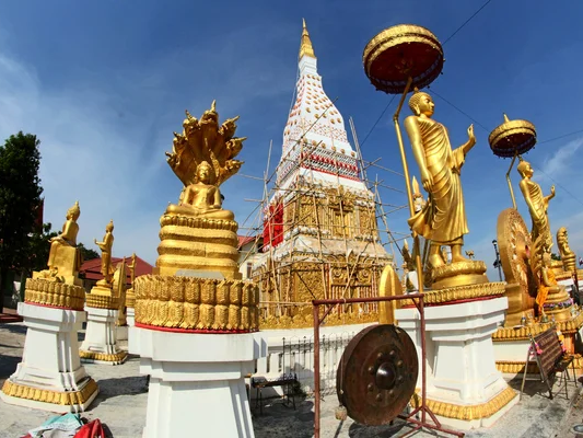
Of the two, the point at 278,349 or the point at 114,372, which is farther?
the point at 114,372

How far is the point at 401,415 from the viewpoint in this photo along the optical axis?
5.05m

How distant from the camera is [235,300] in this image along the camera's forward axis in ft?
11.7

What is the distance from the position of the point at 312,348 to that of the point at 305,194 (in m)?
10.7

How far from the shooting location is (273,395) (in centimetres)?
689

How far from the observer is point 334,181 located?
19.2m

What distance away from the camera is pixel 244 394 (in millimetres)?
3655

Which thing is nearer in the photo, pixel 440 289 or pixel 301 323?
pixel 440 289

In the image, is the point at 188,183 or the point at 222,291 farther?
the point at 188,183

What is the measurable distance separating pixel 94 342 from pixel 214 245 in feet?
28.6

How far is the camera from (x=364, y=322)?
9310 mm

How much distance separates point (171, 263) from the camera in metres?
3.92

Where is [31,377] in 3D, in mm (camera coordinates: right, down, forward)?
(-4086, 2480, 5872)

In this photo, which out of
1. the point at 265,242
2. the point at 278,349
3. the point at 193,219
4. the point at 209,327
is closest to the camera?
the point at 209,327

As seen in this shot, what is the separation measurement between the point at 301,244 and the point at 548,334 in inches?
428

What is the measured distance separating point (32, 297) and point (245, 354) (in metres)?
4.72

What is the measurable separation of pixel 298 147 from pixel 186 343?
17.2m

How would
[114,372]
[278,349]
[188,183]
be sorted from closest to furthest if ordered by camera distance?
[188,183], [278,349], [114,372]

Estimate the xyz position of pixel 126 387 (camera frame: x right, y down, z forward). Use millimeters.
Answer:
(-3387, 3440, 7745)

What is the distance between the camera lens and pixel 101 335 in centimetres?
1072

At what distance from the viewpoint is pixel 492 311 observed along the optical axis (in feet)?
17.9

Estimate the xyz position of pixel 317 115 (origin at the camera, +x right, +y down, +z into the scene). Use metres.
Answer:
(1.41, -5.62, 20.95)

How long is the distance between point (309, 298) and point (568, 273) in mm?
9154
